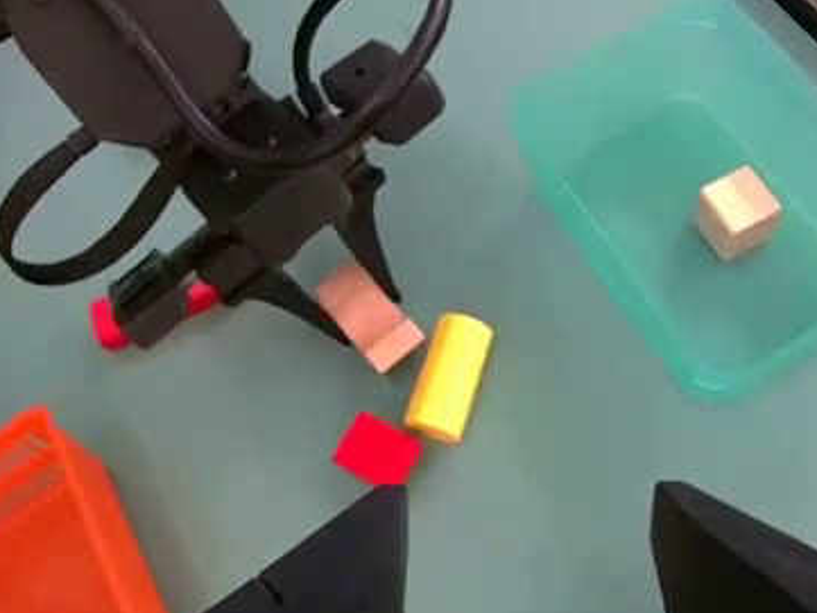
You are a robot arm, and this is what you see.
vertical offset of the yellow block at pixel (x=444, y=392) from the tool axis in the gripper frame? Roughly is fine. Down 7 cm.
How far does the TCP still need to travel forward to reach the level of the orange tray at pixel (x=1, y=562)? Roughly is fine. About 25 cm.
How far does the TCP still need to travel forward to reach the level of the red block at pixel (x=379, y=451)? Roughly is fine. About 24 cm.
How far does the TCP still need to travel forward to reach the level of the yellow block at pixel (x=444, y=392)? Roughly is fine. About 25 cm.
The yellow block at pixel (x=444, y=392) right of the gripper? No.
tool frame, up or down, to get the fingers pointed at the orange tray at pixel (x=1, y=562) Down.
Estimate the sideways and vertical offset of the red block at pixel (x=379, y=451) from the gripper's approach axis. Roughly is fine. Left 6 cm and down 10 cm.
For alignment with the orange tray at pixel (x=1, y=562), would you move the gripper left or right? Left.
